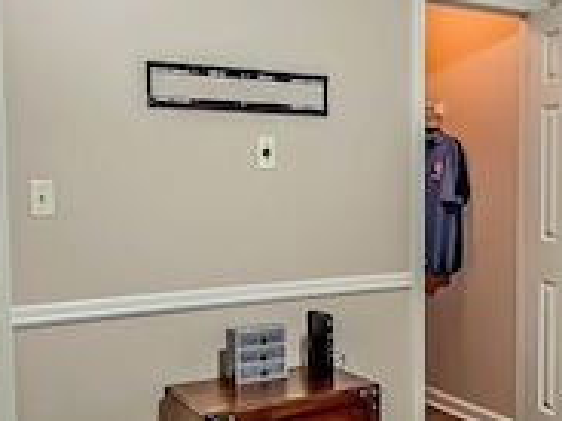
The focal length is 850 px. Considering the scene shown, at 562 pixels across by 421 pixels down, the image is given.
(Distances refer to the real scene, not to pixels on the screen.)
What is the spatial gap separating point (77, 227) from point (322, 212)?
82 cm

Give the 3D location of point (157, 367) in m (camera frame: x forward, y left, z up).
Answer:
(2.93, 0.37, -0.52)

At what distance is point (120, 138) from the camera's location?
284 centimetres

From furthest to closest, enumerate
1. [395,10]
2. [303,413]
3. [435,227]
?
1. [435,227]
2. [395,10]
3. [303,413]

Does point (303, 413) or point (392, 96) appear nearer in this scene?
point (303, 413)

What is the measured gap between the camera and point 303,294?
3114 mm

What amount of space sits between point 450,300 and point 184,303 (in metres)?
1.85

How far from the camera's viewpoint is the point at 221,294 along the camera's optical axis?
2998 millimetres

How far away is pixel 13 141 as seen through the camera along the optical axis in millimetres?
2706

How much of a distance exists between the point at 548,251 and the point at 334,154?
1.01m

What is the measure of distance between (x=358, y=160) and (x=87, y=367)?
3.80ft

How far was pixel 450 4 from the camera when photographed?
132 inches

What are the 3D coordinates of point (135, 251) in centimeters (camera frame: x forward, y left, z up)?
(288, 43, -13)

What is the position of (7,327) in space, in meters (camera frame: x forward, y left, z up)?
(2.73, 0.75, -0.35)

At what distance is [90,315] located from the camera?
283 centimetres

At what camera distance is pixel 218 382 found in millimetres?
2959

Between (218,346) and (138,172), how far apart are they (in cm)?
64

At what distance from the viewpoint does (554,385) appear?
3.37 m

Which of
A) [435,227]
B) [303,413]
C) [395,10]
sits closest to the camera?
[303,413]

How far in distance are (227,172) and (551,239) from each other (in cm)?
135

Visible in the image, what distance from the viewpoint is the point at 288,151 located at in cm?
307

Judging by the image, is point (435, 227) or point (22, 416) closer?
point (22, 416)
